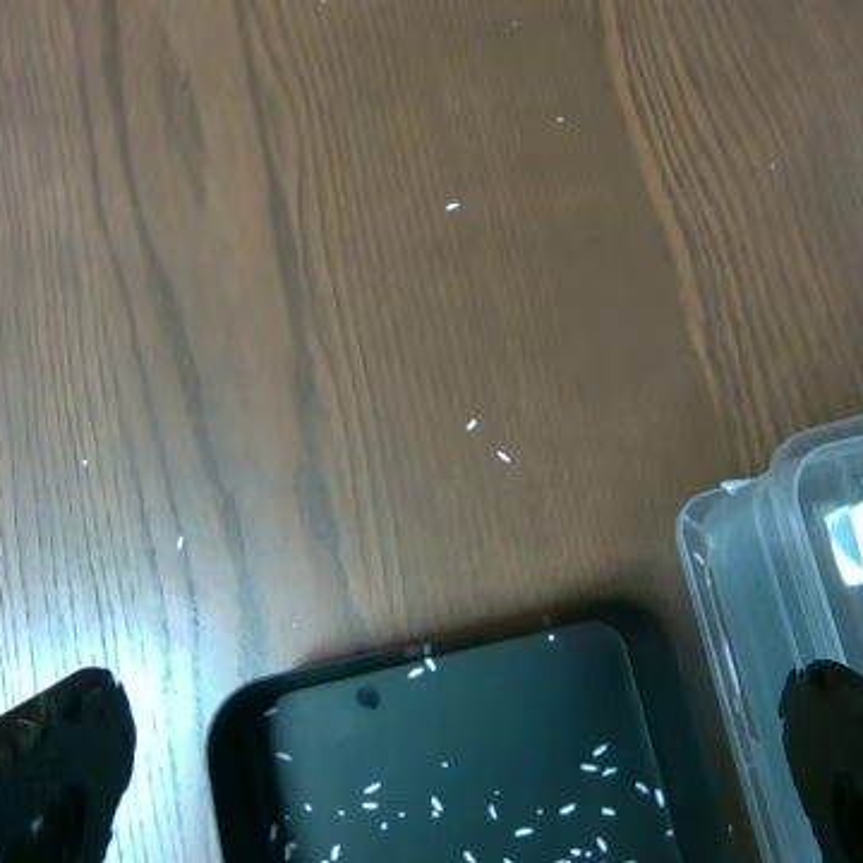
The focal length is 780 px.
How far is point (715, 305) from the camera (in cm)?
38.4
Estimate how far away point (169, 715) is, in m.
0.324
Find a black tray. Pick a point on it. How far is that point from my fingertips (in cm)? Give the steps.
Where the fingertips would meet: pixel (444, 709), depth ≈ 9.5 cm
Black tray: pixel (459, 722), depth ≈ 33.1 cm
Forward = object depth - fingertip depth = 33.1 - 9.5 = 23.6 cm
Right of the fingertips ≈ 0.4 cm
Down from the fingertips ≈ 8.9 cm
Total distance = sqrt(forward^2 + right^2 + down^2) = sqrt(23.6^2 + 0.4^2 + 8.9^2) = 25.2 cm
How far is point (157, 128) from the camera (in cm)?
38.4
